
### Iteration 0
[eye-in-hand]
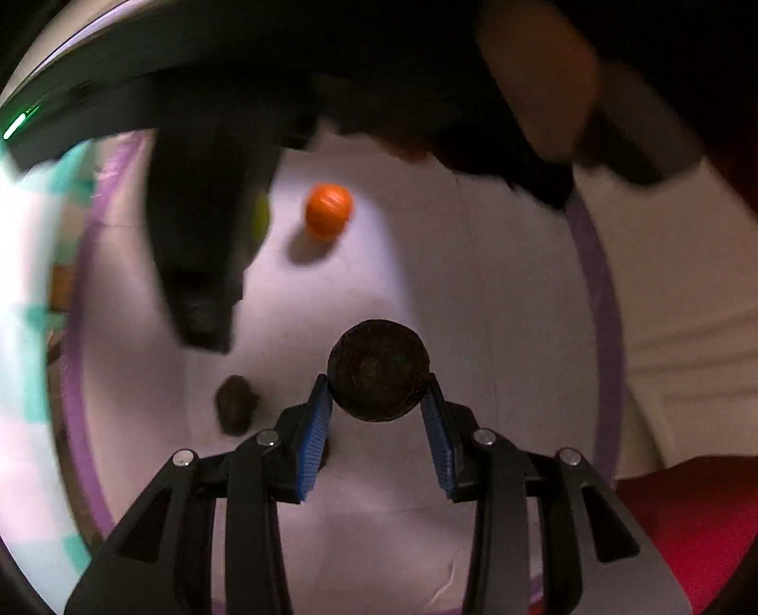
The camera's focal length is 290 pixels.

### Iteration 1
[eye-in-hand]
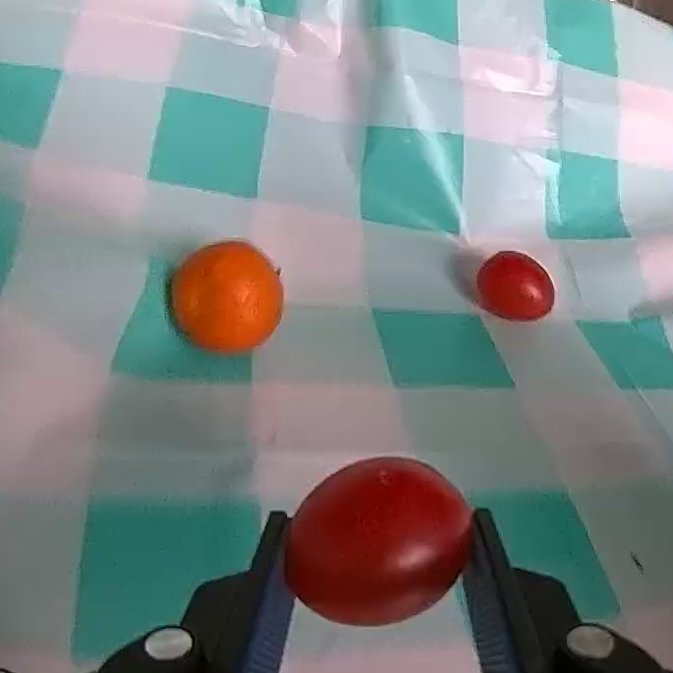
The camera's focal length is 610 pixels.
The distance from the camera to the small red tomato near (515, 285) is 0.289 m.
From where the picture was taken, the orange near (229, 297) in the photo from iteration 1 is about 0.220 m away.
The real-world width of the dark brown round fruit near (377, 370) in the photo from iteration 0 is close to 0.039 m.
